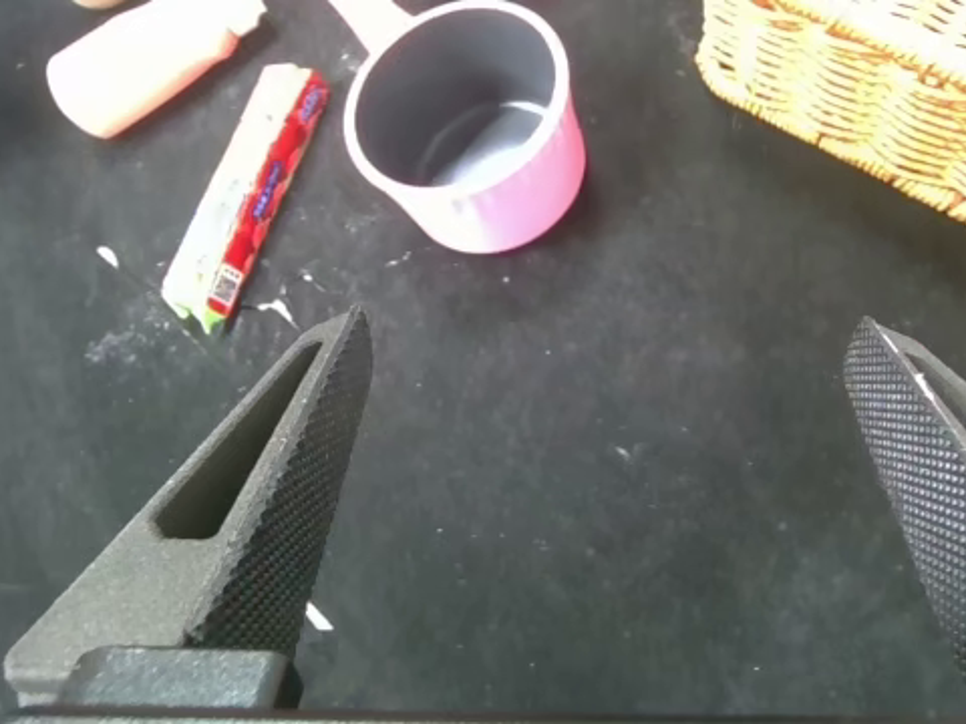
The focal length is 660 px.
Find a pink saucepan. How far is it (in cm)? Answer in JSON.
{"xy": [463, 131], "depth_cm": 30.1}
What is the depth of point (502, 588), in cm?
24.1
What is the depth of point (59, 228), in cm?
34.6
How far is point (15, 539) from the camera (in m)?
0.296
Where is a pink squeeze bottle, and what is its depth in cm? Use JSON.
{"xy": [149, 51], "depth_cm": 33.5}
